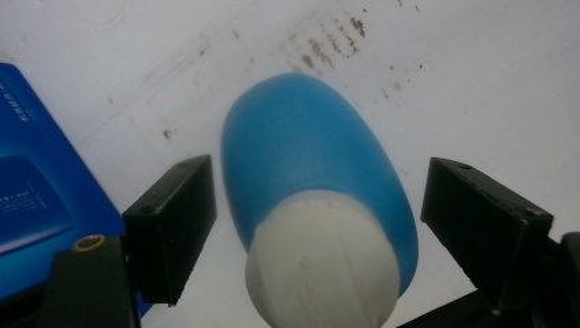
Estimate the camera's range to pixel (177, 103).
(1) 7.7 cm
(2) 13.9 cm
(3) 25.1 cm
(3)
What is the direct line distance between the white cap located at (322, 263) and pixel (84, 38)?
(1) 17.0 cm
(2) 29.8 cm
(2)
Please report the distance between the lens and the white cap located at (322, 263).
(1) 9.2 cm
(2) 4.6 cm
(2)
